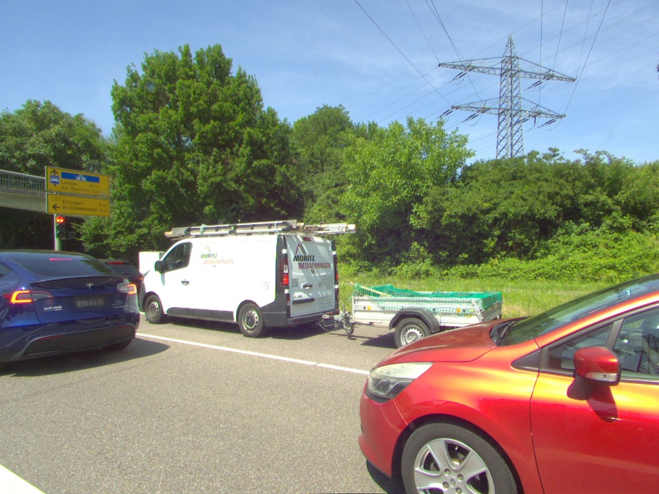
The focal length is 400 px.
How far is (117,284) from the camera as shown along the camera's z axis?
603cm

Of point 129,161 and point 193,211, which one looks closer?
point 129,161

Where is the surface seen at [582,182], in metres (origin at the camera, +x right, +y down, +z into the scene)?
(11.75, -2.89, 18.15)

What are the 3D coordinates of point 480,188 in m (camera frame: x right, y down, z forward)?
(6.90, -2.58, 18.17)

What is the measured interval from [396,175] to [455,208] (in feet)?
10.4

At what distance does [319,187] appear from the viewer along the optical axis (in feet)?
96.2

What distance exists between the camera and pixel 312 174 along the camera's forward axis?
33.7 m

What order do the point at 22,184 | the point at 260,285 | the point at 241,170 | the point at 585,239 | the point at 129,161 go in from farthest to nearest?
the point at 22,184
the point at 129,161
the point at 241,170
the point at 585,239
the point at 260,285

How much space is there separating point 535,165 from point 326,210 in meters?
12.5

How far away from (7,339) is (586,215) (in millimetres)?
20331

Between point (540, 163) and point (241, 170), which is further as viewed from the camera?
point (241, 170)

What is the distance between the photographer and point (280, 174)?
25.0 metres

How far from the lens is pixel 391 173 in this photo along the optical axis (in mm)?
18325

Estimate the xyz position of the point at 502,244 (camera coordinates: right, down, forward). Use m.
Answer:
(7.76, -0.09, 17.67)

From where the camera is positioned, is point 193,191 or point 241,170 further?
point 193,191

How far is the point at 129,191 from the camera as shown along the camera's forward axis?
87.7 ft

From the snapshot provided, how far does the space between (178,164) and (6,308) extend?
19956 millimetres

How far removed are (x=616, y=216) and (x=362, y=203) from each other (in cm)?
1145

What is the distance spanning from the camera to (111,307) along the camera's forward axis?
593cm

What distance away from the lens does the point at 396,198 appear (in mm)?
18387

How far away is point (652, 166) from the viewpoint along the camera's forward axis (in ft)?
65.9

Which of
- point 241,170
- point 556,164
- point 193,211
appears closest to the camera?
point 556,164

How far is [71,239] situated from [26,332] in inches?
2026
